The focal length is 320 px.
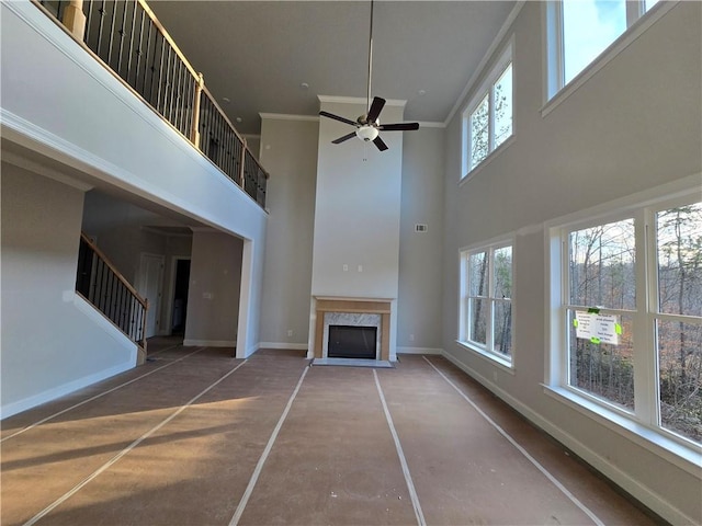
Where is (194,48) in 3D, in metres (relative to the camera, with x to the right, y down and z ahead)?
(-2.58, -3.54, 5.28)

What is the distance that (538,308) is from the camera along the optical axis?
354 centimetres

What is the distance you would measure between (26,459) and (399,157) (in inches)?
260

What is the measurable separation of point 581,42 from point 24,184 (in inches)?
233

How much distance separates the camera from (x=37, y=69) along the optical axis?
6.13 feet

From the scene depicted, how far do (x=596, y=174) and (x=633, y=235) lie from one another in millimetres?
593

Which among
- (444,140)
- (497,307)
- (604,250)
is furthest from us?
(444,140)

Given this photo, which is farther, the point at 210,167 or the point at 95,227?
the point at 95,227

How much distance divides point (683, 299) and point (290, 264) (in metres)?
6.16

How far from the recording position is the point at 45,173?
361 centimetres

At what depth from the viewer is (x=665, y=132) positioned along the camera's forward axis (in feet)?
6.97

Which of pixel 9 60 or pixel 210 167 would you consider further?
pixel 210 167

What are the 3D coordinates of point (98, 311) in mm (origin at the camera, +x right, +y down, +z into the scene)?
(-3496, 675, 4414)

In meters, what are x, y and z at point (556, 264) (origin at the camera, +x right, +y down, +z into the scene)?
(2.13, 0.02, 3.31)

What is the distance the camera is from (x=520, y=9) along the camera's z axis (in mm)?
4141

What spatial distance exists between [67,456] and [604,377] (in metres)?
4.48

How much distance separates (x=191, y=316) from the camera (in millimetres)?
7082

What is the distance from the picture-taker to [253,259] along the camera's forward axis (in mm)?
6355

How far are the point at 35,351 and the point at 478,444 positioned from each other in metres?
4.73

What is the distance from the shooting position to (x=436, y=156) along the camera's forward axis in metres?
7.36

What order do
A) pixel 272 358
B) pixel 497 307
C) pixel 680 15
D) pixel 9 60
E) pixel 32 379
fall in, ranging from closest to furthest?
pixel 9 60, pixel 680 15, pixel 32 379, pixel 497 307, pixel 272 358

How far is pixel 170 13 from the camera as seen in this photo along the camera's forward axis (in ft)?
15.2

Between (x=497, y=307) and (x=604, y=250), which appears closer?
(x=604, y=250)
